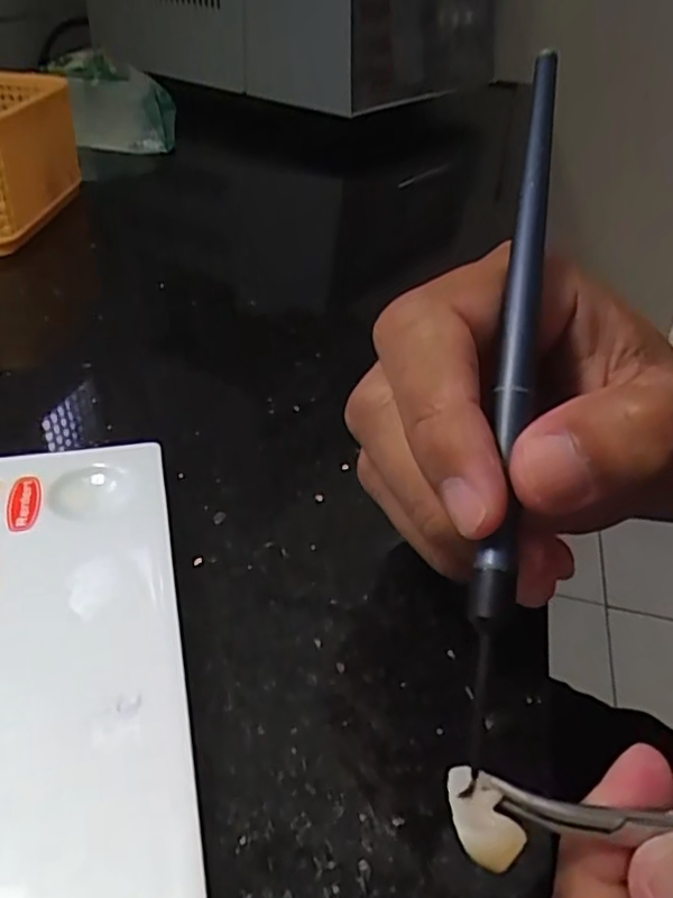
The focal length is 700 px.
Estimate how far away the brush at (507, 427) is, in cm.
14.4
